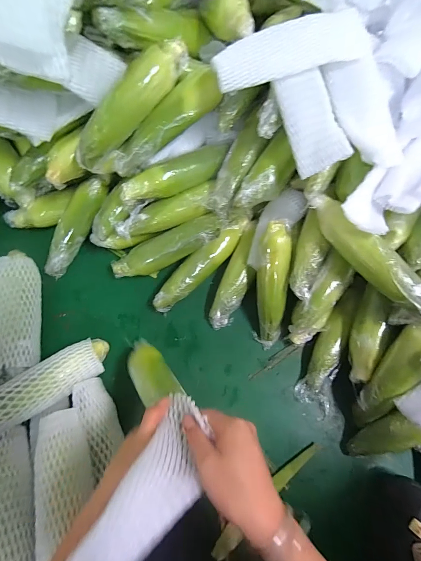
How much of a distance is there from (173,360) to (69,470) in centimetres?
21.6

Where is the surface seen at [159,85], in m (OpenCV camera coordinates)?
(-0.076, -0.288, 0.430)

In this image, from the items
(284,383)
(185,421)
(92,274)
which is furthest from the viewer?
(92,274)

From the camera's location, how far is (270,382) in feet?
1.72

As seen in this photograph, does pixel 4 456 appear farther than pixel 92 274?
No

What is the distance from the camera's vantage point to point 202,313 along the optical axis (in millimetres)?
568

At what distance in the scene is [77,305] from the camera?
22.45 inches

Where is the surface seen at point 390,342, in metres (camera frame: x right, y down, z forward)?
(0.280, 0.096, 0.452)

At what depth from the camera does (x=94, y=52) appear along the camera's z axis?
0.39m

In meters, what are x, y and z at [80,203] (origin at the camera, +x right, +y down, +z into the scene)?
(-0.238, -0.140, 0.532)

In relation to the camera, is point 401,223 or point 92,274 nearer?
point 401,223

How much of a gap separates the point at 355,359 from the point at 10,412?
53.3 centimetres

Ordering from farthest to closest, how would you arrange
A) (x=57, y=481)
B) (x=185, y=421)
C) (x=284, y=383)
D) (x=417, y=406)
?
(x=284, y=383) > (x=417, y=406) > (x=57, y=481) > (x=185, y=421)

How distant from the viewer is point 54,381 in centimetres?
44.6

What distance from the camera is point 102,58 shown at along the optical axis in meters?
0.41

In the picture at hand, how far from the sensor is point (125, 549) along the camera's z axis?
0.718 ft

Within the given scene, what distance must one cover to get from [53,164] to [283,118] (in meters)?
0.37

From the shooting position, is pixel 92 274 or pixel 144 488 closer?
pixel 144 488

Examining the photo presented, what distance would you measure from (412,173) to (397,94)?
5.48 inches

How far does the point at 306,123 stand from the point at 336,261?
21.8cm

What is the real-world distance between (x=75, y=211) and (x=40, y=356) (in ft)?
0.87

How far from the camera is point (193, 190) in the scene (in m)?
0.52

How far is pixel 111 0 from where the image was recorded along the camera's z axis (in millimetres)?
380
